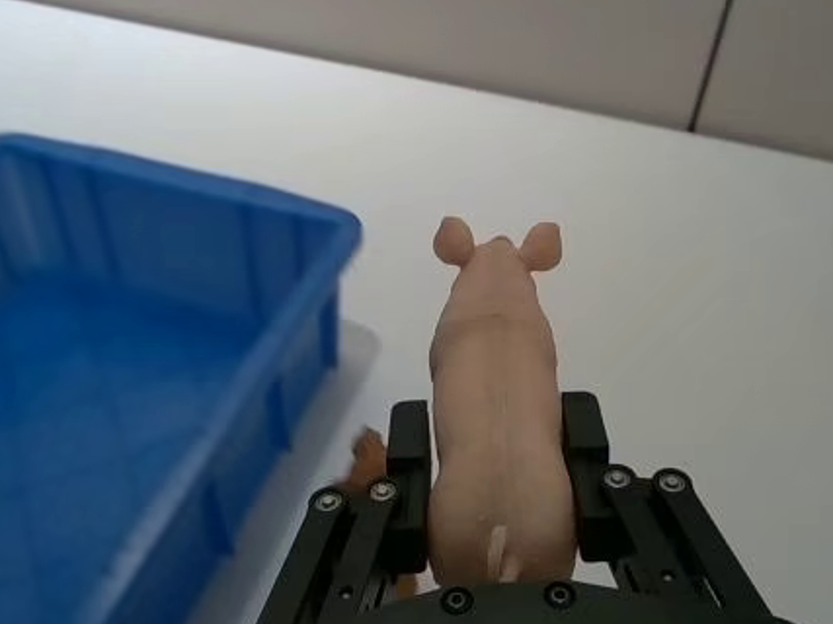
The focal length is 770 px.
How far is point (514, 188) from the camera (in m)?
0.468
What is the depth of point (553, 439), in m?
0.156
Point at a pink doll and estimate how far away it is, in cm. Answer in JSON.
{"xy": [494, 346], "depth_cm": 16.7}
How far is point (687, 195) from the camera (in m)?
0.476
